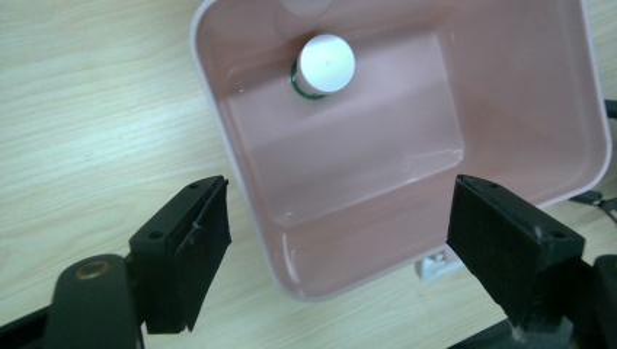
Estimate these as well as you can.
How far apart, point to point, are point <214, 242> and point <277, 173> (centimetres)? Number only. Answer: 19.3
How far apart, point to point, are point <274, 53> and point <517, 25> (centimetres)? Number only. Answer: 18.4
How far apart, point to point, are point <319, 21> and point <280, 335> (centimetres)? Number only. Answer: 27.9
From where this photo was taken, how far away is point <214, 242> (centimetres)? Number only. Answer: 8.8
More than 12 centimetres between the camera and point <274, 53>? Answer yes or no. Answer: yes
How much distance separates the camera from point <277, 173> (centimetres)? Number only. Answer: 28.0
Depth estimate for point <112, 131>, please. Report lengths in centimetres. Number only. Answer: 25.0
